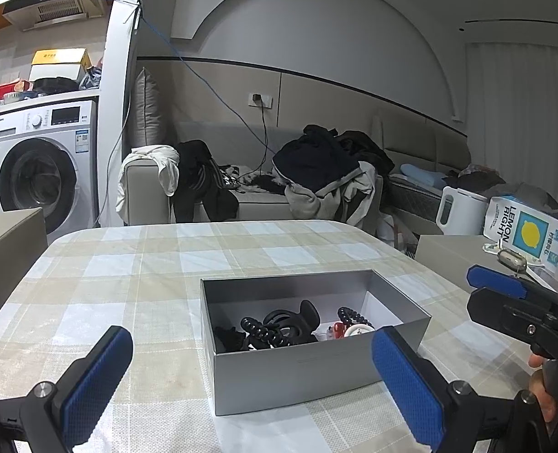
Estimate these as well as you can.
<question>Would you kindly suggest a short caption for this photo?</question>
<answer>Gripper reaching across a checked tabletop</answer>
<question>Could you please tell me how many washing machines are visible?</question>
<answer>There is one washing machine visible.</answer>
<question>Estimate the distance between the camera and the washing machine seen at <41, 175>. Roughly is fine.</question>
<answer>about 1005mm</answer>
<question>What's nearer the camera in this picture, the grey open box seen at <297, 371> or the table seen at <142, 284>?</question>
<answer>the grey open box</answer>
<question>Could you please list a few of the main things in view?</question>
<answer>Table, open box, sofa, clothes, appliances</answer>
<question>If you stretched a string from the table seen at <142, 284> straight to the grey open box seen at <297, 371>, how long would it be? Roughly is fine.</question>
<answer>about 246mm</answer>
